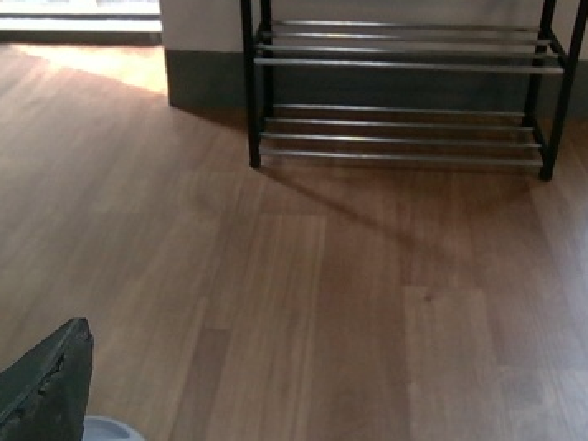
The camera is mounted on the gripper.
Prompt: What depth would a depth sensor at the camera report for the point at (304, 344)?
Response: 30.8 inches

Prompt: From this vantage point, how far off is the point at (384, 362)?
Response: 29.8 inches

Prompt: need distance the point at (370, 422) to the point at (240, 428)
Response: 5.3 inches

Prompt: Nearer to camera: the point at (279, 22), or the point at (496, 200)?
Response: The point at (496, 200)

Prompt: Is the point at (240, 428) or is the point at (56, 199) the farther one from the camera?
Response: The point at (56, 199)

